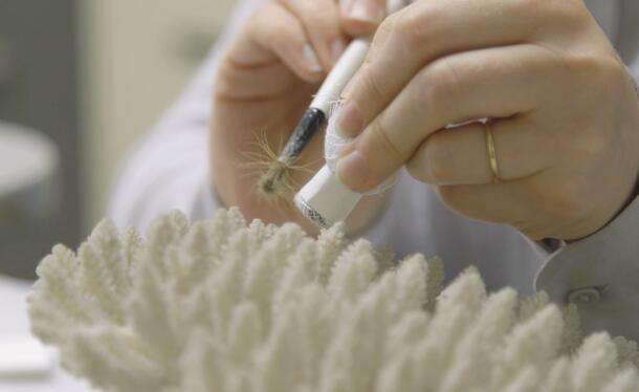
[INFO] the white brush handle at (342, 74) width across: 0.7 cm
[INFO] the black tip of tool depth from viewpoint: 50.7 cm
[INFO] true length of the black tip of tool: 2.1 cm
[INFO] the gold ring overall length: 1.8 cm
